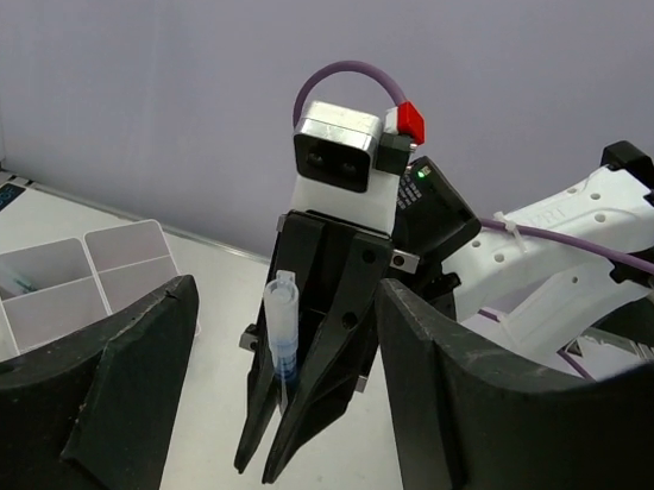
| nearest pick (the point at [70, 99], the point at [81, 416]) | The point at [81, 416] |
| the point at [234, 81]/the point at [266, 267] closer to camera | The point at [234, 81] |
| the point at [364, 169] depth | 232 mm |
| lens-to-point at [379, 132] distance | 232 mm |
